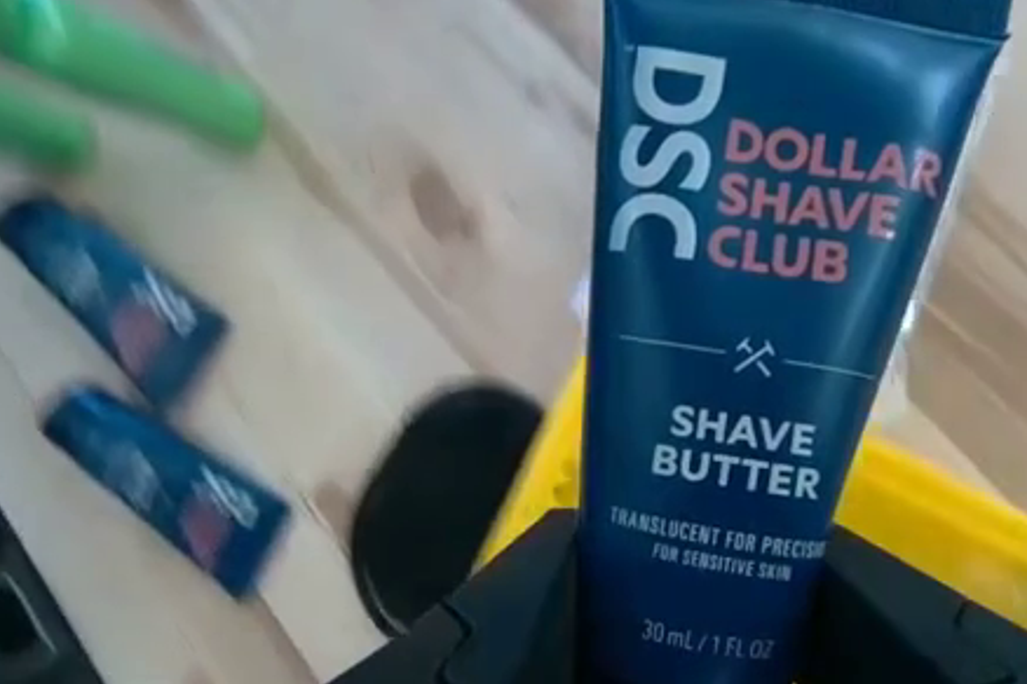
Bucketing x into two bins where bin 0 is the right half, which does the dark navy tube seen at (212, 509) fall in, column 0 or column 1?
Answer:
column 1
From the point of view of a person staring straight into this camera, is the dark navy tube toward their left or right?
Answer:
right
